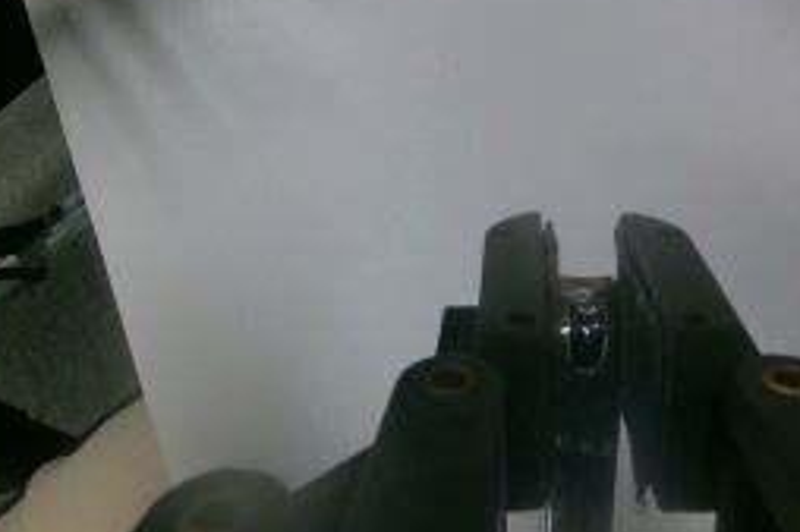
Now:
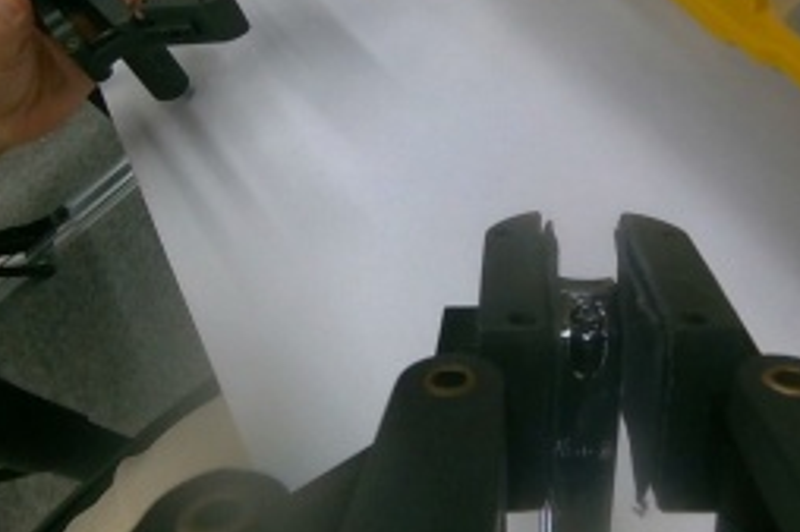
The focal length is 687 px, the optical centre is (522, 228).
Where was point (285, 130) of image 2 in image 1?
[238, 2]
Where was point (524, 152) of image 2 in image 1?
out of view
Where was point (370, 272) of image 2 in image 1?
[342, 168]
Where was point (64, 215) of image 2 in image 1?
[58, 215]
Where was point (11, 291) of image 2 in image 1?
[1, 295]
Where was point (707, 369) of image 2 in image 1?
on the gripper
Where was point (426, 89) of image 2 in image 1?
out of view
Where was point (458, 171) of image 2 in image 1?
[471, 26]
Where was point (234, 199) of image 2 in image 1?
[167, 92]
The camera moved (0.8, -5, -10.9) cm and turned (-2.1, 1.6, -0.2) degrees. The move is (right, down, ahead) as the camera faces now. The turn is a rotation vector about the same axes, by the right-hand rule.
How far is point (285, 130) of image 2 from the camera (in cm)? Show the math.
In image 1: (238, 2)
Lens distortion: small
Corrected for the turn = (238, 2) rotated by (2.1, -1.6, 0.2) degrees = (212, -30)
Parallax in y = -30 − 130 = -160 px
Pixels from centre = -30 − 228 = -258 px
Depth = (focal length × move down − pixels from centre × move ahead) ÷ parallax = (687 × (-5) − (-258) × (-10.9)) ÷ (-160) = (-3435 − 2812.2) ÷ (-160) = -6247.2 ÷ (-160) = 39.0 cm
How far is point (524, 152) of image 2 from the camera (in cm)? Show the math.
In image 1: out of view, so can't triangulate
Depth by eye ≈ 33.9 cm
